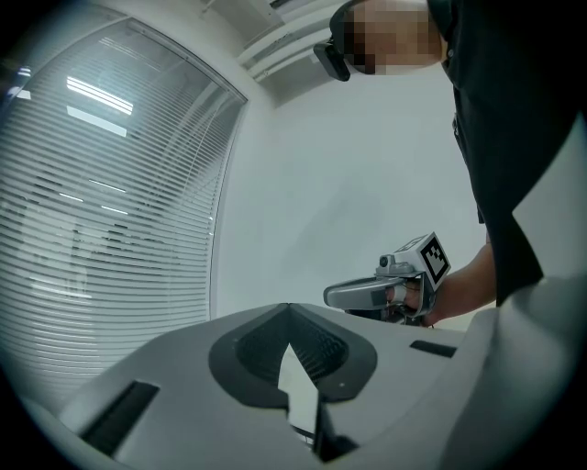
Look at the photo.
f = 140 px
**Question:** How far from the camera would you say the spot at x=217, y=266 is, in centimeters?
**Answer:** 55.9 cm.

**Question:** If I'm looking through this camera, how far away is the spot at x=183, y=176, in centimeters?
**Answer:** 45.3 cm.

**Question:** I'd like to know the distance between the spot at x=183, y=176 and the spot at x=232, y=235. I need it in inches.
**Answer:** 13.5 in.

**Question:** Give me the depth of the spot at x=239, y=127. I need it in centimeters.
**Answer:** 69.9 cm.

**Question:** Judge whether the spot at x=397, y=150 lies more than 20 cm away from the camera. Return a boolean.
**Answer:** True

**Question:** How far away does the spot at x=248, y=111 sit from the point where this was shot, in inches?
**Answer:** 29.4 in.

